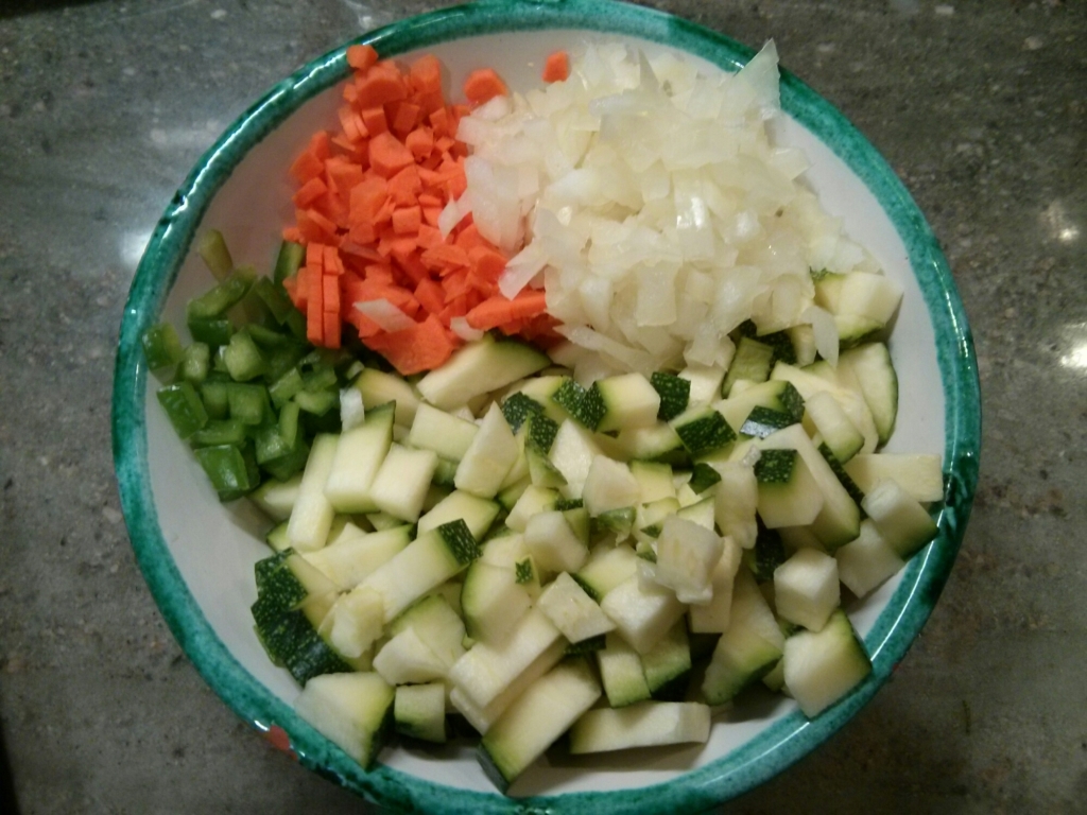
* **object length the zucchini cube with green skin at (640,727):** 35mm
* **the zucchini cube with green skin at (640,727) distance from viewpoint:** 258mm
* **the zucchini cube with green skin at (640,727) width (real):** 11mm
